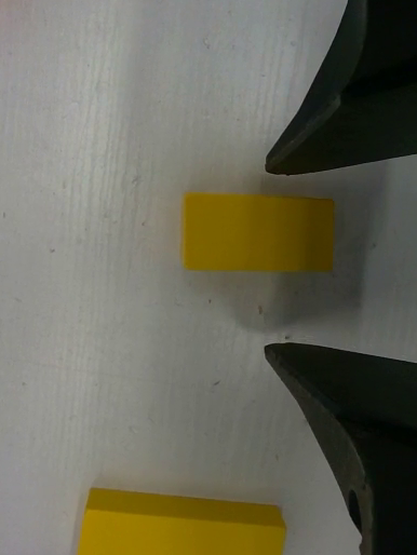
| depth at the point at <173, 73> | 6in |
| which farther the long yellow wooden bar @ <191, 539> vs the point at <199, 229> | the long yellow wooden bar @ <191, 539> |
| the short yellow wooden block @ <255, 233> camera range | 5in |
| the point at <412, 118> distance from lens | 3in |
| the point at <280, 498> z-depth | 7in |
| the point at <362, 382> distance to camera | 4in |
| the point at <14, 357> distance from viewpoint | 6in |
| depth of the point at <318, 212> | 5in |
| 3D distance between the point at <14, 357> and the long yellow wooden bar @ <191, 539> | 4in |
